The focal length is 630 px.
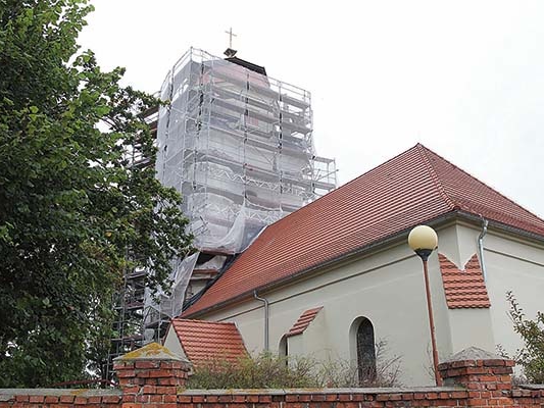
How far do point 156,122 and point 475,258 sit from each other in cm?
1981

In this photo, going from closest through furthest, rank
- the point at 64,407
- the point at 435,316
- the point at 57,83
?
the point at 64,407 → the point at 57,83 → the point at 435,316

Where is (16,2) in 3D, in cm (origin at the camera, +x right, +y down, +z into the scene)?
(-361, -285, 889)

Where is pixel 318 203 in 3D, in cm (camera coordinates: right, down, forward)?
(157, -2, 2107)

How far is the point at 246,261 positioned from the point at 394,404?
1627 centimetres

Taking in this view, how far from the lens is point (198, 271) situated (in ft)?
77.7

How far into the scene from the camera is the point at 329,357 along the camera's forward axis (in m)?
15.2

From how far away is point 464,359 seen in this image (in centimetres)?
602

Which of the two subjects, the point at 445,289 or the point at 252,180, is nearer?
the point at 445,289

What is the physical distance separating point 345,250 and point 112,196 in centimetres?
607

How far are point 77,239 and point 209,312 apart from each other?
1270cm

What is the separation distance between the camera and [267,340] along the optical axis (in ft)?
57.9

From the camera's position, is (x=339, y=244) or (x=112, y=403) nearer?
(x=112, y=403)

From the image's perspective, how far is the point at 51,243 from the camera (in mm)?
8618

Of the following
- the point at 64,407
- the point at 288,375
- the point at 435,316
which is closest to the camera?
the point at 64,407

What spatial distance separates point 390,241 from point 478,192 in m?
3.47

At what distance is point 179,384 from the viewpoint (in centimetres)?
564

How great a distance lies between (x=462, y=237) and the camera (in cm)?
1285

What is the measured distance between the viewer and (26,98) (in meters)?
8.44

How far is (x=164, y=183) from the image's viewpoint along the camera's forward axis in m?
25.7

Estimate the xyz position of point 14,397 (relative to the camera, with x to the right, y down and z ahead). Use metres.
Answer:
(-2.24, 1.68, 5.48)

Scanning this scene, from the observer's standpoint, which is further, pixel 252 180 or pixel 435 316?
pixel 252 180

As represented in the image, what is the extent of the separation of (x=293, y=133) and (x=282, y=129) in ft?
2.16
